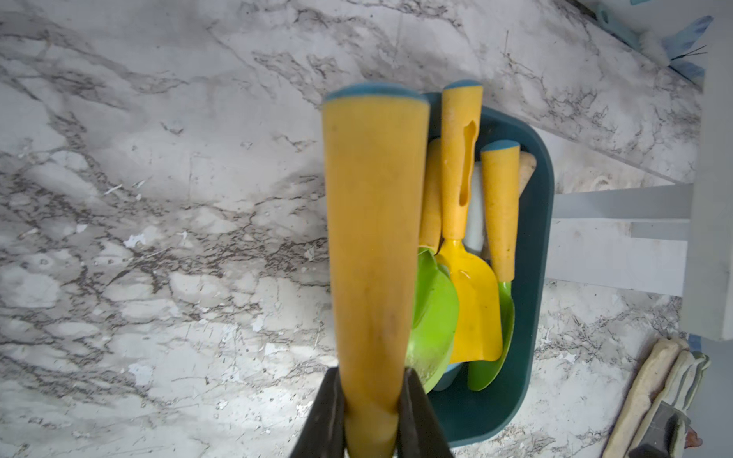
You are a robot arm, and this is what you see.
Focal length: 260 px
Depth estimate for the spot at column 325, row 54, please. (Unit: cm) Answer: About 22.2cm.
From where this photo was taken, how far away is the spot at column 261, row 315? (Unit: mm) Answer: About 213mm.
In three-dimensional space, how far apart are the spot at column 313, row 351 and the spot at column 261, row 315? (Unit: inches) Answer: About 2.1in.
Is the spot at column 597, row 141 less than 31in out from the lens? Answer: Yep.
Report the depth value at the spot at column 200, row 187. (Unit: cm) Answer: About 19.6cm.
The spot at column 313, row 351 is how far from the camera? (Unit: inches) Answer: About 9.0in.
